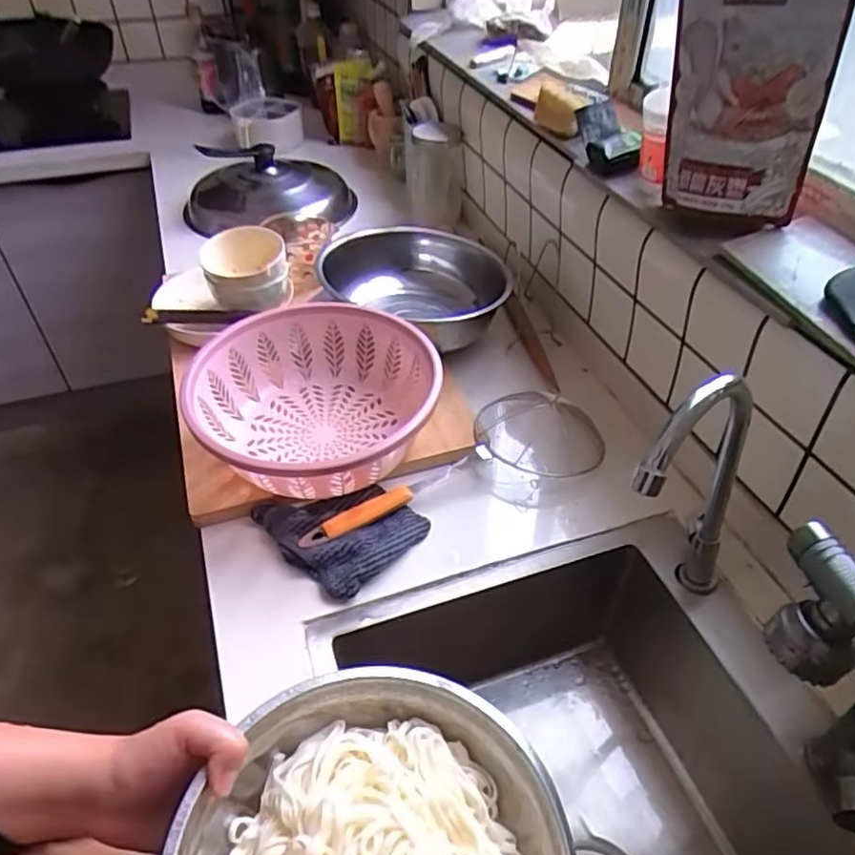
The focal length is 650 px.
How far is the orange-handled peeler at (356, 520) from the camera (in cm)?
74.0
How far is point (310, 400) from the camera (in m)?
0.744
